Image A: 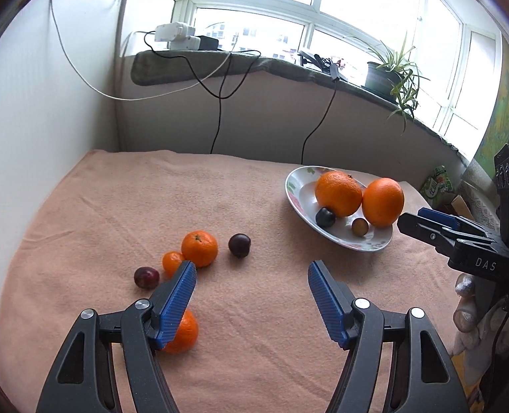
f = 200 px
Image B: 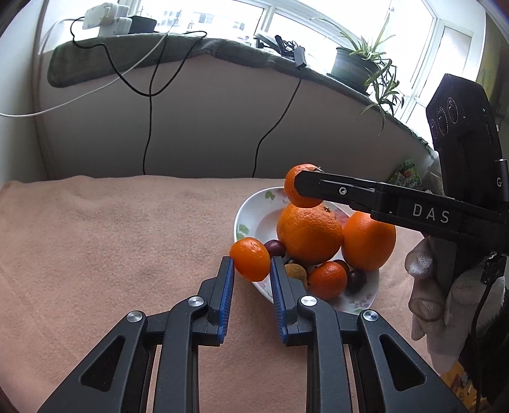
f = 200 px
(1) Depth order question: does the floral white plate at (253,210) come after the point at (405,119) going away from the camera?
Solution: no
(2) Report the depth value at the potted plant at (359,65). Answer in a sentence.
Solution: It's roughly 16 inches from the lens.
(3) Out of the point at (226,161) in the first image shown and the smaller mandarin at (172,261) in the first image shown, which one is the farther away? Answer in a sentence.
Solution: That would be the point at (226,161) in the first image shown.
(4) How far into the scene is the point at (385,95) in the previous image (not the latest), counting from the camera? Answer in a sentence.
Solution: I'd estimate 19 inches.
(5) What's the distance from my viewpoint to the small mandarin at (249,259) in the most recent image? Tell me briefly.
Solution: Looks like 5 inches.
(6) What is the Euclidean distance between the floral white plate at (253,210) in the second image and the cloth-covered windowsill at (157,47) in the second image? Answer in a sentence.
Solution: I'd say 12 inches.
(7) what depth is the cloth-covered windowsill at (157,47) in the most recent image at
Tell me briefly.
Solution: 9 inches from the camera.
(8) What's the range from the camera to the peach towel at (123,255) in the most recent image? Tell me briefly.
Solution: Looks like 6 inches.
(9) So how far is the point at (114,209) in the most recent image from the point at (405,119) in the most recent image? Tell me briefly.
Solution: Around 92 inches.
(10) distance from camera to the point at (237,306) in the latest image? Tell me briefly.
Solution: Close to 7 inches.
